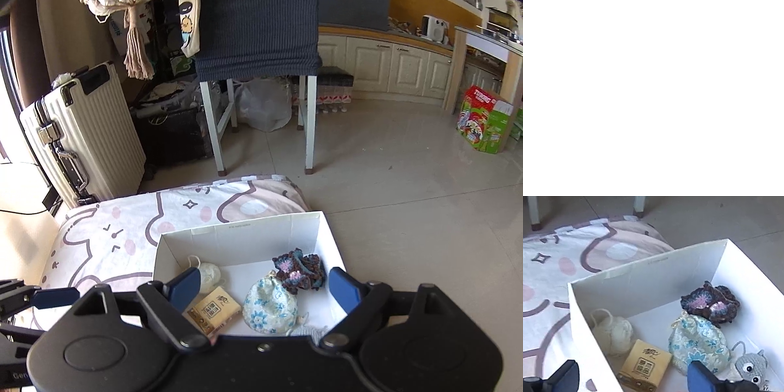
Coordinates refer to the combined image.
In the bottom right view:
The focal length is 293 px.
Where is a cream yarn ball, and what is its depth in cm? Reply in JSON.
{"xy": [615, 329], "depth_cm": 39.0}
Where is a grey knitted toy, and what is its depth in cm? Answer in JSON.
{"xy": [751, 364], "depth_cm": 36.7}
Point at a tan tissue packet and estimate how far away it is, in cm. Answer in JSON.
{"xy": [645, 370], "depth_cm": 37.5}
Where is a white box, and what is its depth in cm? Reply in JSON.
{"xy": [595, 346], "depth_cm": 29.3}
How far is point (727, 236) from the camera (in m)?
0.94
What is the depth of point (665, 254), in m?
0.40
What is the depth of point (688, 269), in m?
0.45
